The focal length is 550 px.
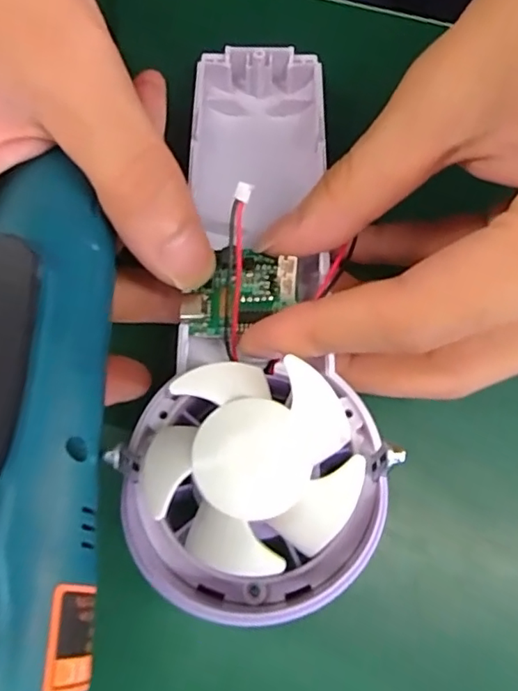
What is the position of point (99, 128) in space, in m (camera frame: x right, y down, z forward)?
(-0.036, -0.049, 0.125)

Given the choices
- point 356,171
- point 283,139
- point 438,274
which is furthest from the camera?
point 283,139

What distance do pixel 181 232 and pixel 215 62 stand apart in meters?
0.086

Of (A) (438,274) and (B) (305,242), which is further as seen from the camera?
(B) (305,242)

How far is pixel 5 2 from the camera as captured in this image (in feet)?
0.381

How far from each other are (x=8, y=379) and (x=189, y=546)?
0.055 metres

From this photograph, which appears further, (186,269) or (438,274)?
(186,269)

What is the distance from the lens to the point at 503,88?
114mm

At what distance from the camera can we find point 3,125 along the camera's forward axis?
12.7cm

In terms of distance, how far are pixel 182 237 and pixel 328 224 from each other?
0.039 metres

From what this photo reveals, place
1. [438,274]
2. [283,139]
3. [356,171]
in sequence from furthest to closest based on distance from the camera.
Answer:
[283,139] → [356,171] → [438,274]

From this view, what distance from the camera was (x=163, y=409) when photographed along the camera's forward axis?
0.145 metres

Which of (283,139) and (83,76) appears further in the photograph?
(283,139)

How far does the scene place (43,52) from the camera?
0.119 m

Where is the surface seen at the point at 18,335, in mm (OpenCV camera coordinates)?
(-47, -2, 108)

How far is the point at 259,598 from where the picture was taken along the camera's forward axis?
12.8 cm

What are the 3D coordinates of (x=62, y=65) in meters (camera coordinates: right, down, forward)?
(-0.043, -0.061, 0.120)

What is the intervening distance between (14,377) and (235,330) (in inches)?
2.39

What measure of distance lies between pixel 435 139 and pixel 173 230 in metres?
0.067

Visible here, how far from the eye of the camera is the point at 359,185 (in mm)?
139

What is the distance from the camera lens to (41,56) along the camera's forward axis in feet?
0.390

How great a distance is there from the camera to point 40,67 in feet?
0.392

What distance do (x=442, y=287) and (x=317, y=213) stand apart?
1.82 inches
